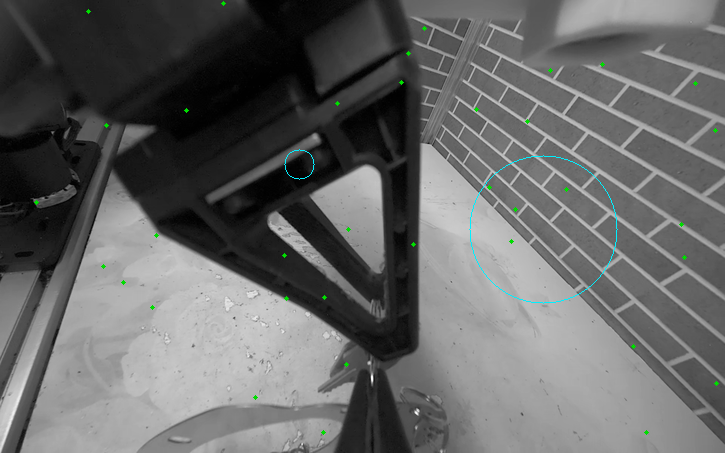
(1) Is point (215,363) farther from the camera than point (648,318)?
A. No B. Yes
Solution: A
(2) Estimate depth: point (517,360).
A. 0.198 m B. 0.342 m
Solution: B
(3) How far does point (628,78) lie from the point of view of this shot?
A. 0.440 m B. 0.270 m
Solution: A
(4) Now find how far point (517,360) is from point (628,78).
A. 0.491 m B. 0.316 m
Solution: A
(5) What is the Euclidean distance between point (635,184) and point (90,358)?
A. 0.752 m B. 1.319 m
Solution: A
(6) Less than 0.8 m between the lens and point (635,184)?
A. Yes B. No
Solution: A
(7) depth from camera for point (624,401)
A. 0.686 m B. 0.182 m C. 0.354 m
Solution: C
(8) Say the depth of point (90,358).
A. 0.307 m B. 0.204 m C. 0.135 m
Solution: B
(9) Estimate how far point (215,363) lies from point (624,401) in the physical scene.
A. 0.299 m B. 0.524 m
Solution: B
